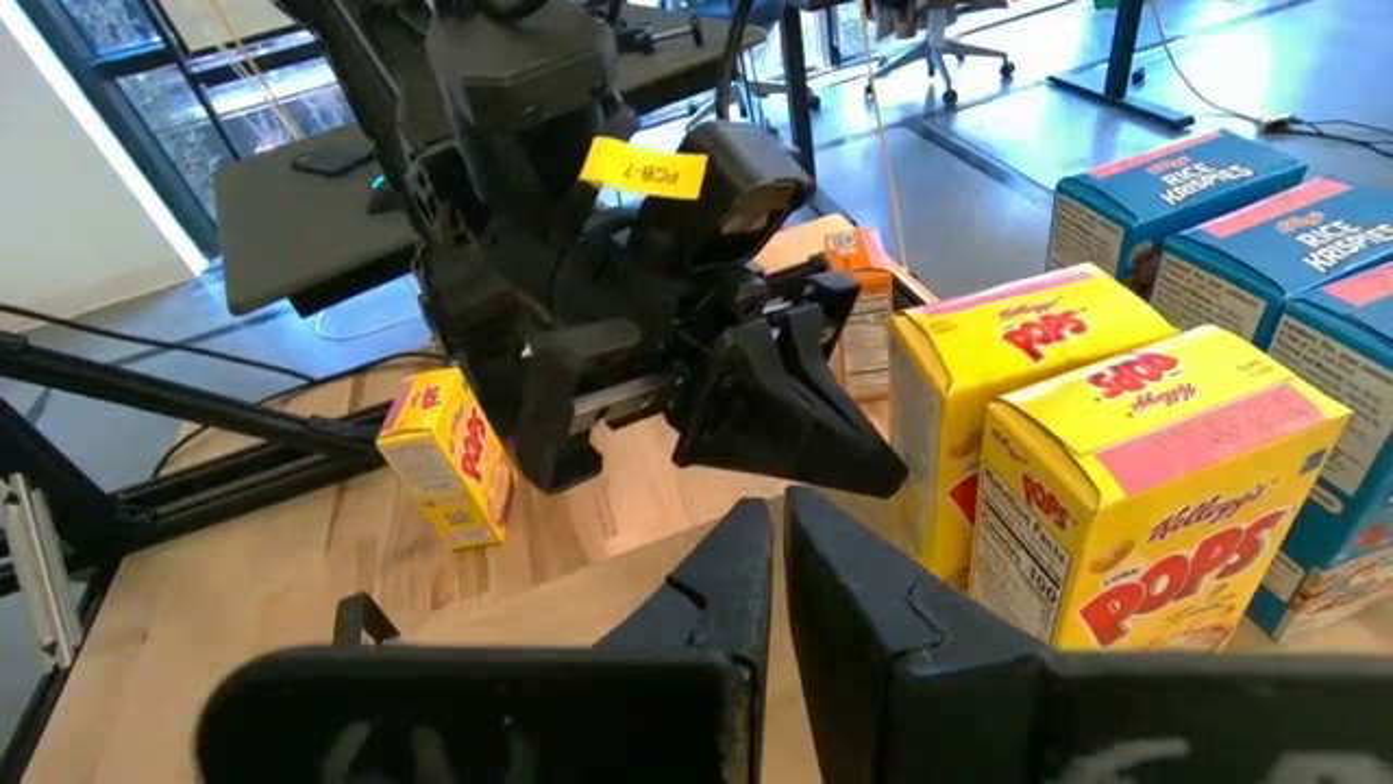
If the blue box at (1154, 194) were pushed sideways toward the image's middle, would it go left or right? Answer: Left.
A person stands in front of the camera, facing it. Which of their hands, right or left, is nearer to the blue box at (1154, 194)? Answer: Left.
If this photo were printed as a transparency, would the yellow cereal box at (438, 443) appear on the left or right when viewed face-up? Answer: Left.
